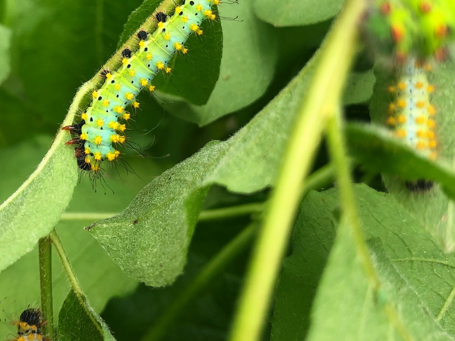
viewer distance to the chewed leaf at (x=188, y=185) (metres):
0.15
